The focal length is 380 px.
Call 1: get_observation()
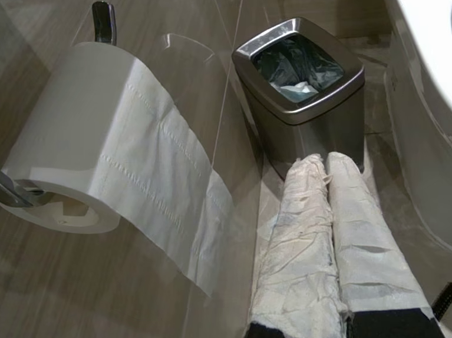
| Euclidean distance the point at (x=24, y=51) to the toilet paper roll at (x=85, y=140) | 12 centimetres |
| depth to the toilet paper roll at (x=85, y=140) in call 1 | 22 centimetres |
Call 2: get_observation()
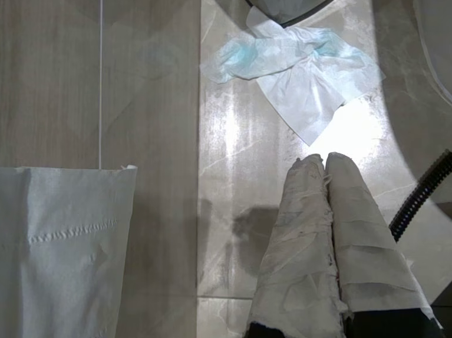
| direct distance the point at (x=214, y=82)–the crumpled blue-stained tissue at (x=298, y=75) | 13 centimetres |
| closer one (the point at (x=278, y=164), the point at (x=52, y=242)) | the point at (x=52, y=242) |
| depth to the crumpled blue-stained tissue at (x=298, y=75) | 59 centimetres |
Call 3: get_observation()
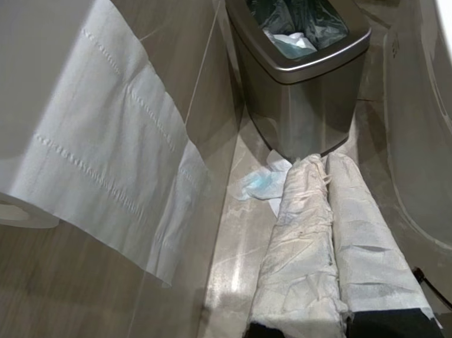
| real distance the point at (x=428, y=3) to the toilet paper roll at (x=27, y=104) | 45 centimetres |
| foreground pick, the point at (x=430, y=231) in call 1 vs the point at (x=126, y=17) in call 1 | the point at (x=126, y=17) in call 1 |
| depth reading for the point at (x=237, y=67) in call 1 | 71 centimetres |
